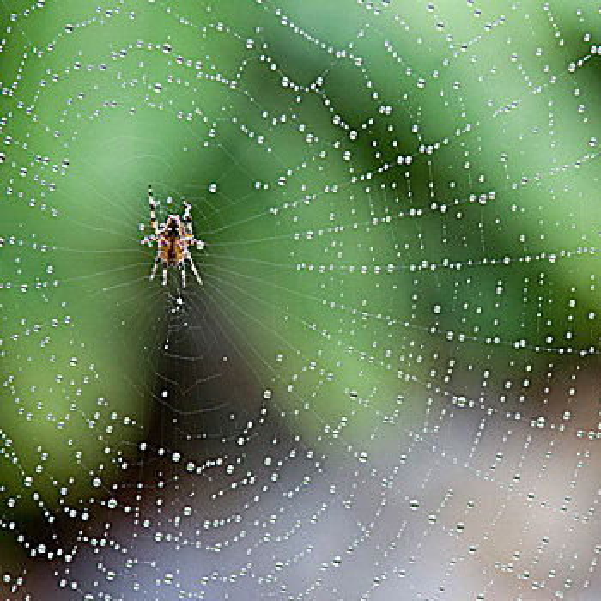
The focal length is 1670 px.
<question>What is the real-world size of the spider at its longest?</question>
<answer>2.1 centimetres</answer>
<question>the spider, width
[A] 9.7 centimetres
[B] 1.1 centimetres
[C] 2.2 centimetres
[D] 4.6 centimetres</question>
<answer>B</answer>
